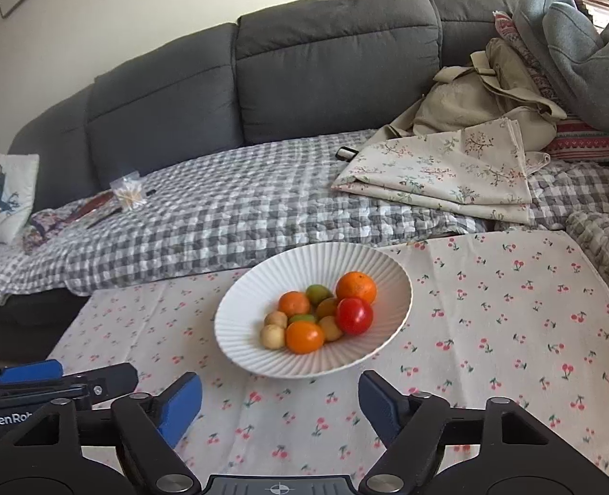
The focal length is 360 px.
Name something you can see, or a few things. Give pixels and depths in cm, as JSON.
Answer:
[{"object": "cherry-print tablecloth", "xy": [496, 319], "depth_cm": 33.6}, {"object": "red tomato", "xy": [354, 316], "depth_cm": 33.7}, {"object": "white ribbed bowl", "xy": [251, 295], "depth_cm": 42.7}]

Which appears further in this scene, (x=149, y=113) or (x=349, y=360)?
(x=149, y=113)

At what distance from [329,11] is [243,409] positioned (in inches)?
38.75

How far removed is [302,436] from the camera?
0.925ft

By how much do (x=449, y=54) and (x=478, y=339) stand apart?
0.813m

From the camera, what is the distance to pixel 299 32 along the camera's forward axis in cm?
88.4

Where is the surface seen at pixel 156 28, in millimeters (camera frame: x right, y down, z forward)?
(-528, -843, 1083)

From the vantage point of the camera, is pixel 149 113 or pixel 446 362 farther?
pixel 149 113

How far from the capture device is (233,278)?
1.703ft

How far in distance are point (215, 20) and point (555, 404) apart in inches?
53.03

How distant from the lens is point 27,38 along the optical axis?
1.113m

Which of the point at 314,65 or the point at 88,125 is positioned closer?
the point at 314,65

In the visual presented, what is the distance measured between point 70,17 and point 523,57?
1641 mm

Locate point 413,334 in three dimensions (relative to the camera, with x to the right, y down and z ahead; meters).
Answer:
(0.115, 0.088, 0.354)

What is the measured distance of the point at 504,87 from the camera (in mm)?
603

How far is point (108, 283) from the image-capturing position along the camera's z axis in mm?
596

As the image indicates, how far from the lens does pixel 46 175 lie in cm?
111.4

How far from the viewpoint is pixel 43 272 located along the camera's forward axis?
668mm
